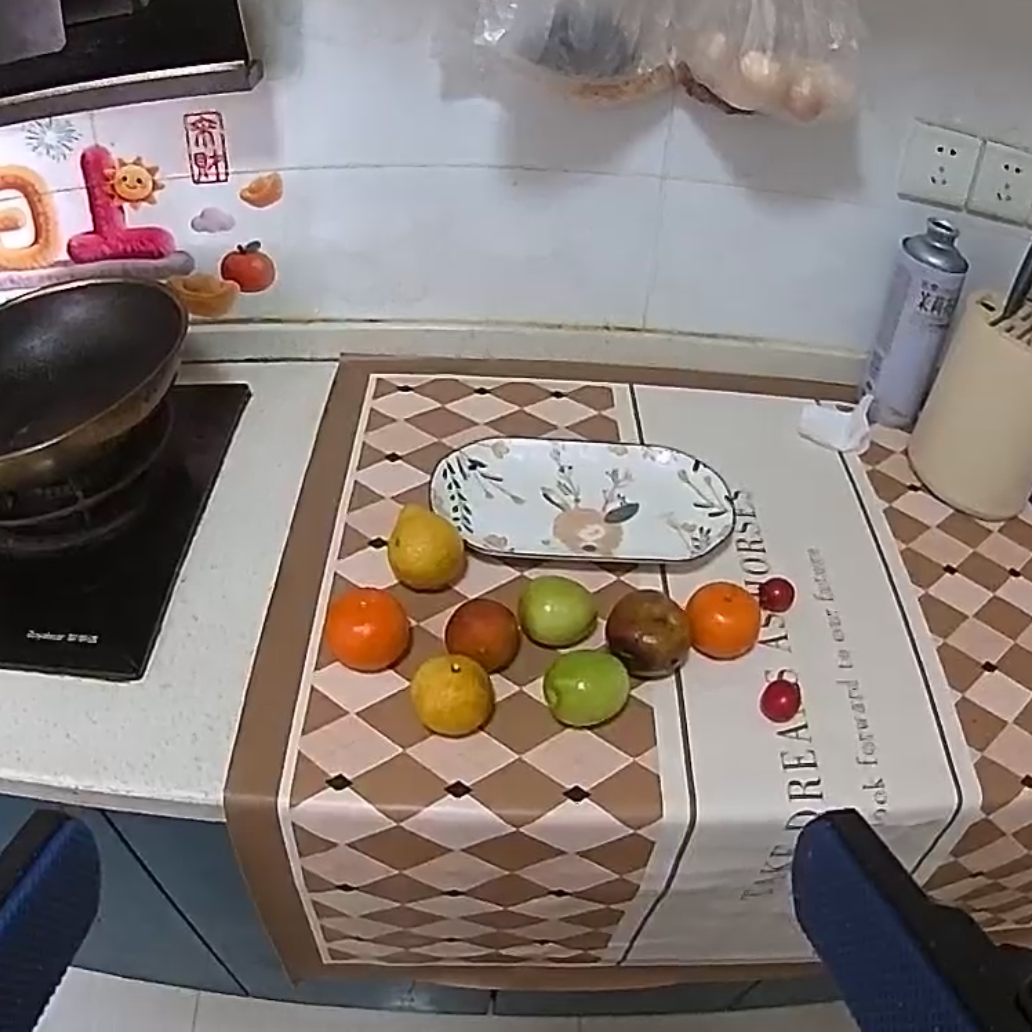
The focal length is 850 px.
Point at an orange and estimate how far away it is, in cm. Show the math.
Location: (363, 629)
Edge pixels: (324, 630), (411, 630)
Span in the image = 411 - 324 = 87 px
Actual span ≈ 6.6 cm
Distance from the camera = focal length × actual span / span in the image = 850 × 6.6 / 87 = 64.5 cm
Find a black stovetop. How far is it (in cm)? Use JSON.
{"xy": [87, 610], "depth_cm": 68.9}
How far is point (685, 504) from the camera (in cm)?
76.9
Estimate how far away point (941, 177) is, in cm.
72.5
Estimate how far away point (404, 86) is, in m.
0.728
